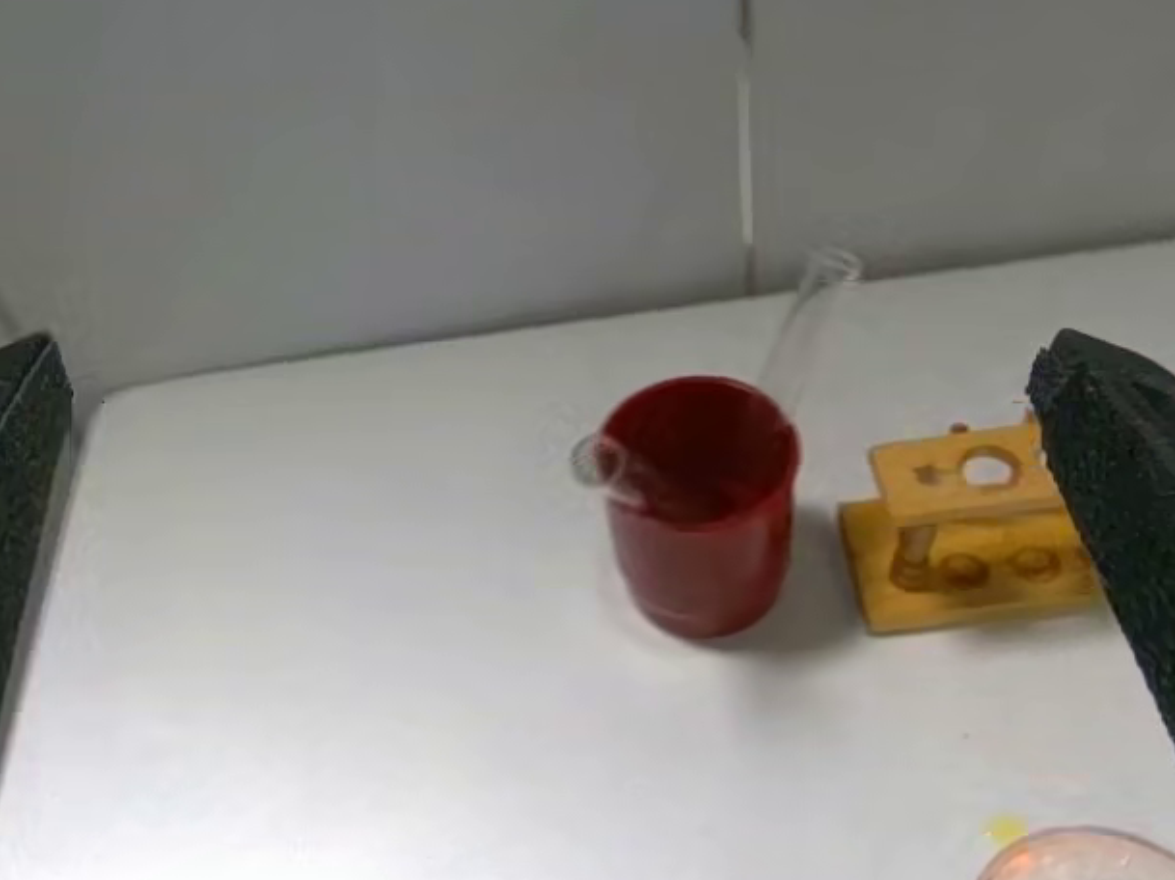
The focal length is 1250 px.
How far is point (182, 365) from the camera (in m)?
0.728
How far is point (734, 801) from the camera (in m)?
0.493
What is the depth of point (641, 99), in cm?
59.6
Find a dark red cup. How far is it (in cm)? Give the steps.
Position in the image: (709, 454)
Endpoints: (694, 376), (717, 635)
Apparent size = sqrt((717 - 694)**2 + (635 - 376)**2) = 260 px
Actual size ~ 11.1 cm
Depth = focal length * actual size / apparent size = 1250 * 11.1 / 260 = 53.4 cm
